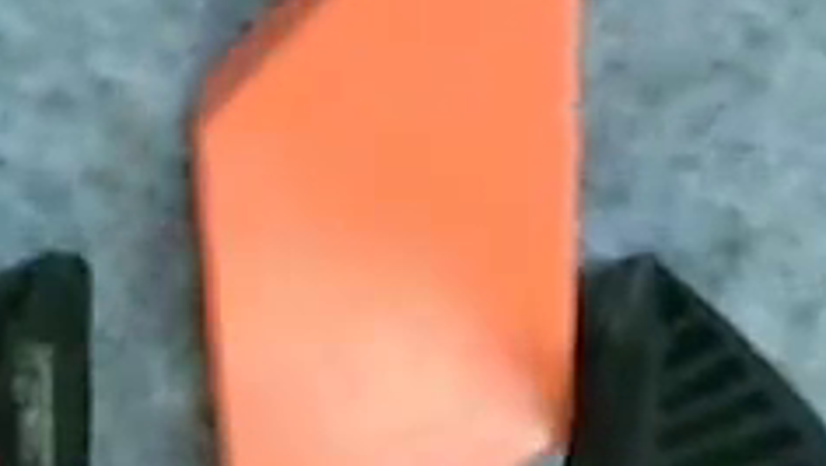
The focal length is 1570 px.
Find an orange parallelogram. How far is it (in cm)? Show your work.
Location: (386, 131)
Edge pixels: (199, 209), (577, 217)
Size in pixels = sqrt((577 - 199)**2 + (217 - 209)**2) = 378 px
Physical size ~ 2.6 cm
Distance = focal length * physical size / size in pixels = 1570 * 2.6 / 378 = 10.8 cm
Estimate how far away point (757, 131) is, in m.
0.11
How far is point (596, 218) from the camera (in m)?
0.12
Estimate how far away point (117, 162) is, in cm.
11.5
